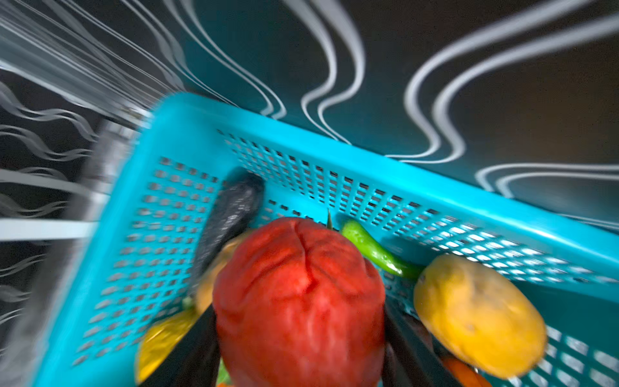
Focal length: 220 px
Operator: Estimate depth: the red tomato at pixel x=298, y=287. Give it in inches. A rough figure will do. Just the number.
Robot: 3
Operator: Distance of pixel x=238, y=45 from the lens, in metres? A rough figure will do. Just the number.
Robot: 0.08
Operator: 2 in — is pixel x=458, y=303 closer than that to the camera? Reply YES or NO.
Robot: NO
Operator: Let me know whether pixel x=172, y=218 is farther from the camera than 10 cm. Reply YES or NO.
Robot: YES
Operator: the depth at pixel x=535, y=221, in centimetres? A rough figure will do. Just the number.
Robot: 10
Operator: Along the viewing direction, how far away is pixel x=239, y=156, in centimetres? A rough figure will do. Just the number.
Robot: 20
